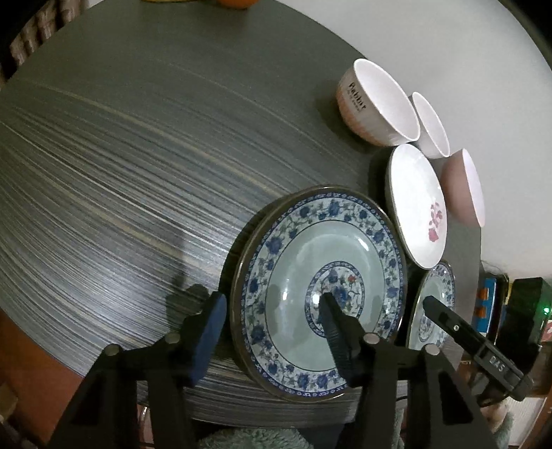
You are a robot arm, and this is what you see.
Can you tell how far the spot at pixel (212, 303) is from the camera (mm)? 95 mm from the camera.
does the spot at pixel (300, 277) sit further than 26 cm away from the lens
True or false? false
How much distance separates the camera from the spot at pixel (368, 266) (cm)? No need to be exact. It's 20 cm away.
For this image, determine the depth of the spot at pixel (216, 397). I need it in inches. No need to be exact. The depth is 5 in.
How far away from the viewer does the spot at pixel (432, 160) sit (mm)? About 333 mm from the camera.
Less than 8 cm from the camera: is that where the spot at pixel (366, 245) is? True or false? false
